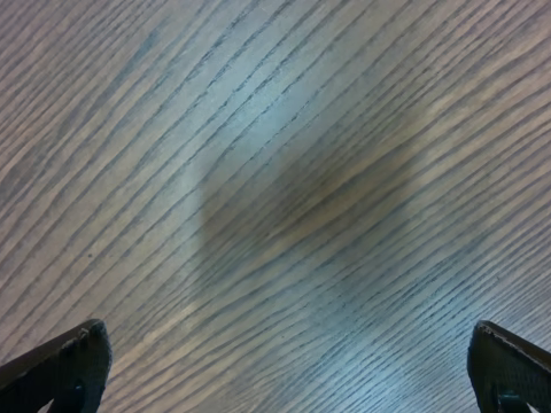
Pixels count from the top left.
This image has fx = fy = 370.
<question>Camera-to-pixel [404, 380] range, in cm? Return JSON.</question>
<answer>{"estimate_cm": 21.4}</answer>
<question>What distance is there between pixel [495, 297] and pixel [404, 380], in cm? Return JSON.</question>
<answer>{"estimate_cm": 7.0}</answer>
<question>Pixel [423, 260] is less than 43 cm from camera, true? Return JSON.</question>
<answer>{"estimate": true}</answer>
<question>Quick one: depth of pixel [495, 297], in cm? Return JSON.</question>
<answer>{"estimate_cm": 20.2}</answer>
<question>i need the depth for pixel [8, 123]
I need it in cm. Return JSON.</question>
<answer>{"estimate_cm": 20.1}</answer>
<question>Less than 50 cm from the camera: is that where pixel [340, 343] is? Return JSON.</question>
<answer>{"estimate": true}</answer>
